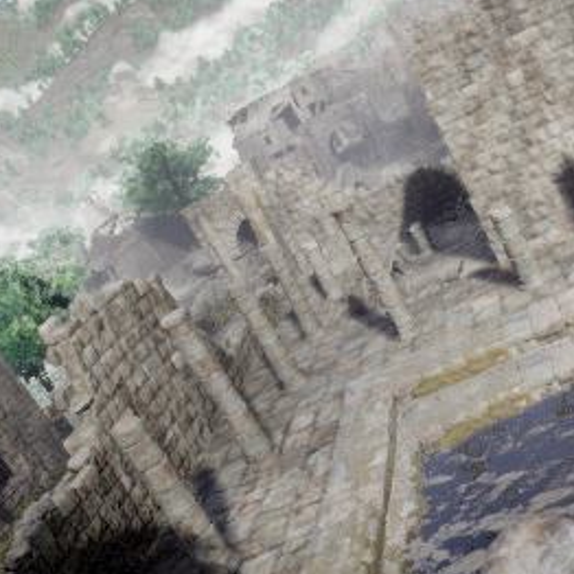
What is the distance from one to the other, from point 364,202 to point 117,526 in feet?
60.4

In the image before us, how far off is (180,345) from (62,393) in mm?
2814

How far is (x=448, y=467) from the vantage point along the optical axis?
1265cm

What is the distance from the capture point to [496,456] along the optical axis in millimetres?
12052

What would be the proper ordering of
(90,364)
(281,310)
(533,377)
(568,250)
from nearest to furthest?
(533,377) → (90,364) → (568,250) → (281,310)

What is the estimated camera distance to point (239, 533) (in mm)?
14157

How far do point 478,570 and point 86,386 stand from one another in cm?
977

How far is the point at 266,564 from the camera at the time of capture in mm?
12741

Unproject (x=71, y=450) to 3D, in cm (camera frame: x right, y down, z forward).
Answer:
(-437, 342, 1577)

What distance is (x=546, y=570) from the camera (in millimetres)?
3383

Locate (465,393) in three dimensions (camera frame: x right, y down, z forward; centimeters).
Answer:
(387, 227, 1458)

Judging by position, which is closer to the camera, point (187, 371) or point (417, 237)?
point (187, 371)

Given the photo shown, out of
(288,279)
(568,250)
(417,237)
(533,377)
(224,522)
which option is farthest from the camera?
(417,237)

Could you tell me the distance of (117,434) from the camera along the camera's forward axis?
40.4 ft

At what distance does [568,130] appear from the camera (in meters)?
18.1

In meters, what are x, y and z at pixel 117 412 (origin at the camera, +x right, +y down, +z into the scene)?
(-3.65, 2.82, 16.68)

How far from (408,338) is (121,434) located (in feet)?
27.0

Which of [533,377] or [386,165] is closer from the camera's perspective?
[533,377]

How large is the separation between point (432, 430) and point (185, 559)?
549cm

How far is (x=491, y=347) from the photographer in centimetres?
1446

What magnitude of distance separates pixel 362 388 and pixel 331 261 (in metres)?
12.7

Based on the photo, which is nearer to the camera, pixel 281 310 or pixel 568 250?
pixel 568 250

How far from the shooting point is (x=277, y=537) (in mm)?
13300
